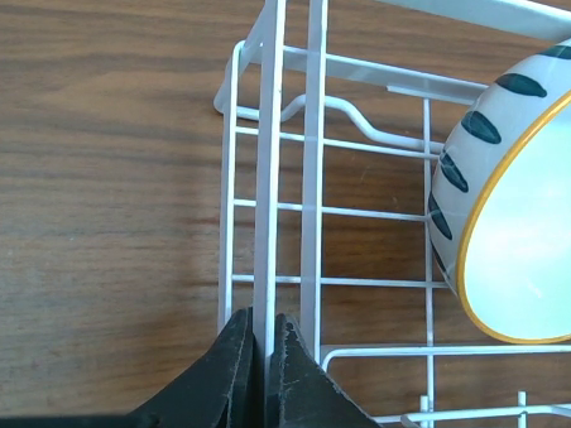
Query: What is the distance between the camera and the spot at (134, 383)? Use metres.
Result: About 0.198 metres.
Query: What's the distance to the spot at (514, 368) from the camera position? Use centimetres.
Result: Roughly 25.7 centimetres.
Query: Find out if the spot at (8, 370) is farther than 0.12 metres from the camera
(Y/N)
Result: Y
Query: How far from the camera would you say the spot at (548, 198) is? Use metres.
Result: Somewhere near 0.178 metres.
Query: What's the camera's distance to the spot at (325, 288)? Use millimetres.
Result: Close to 230 millimetres.
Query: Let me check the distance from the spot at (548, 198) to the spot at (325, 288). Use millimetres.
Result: About 102 millimetres apart.
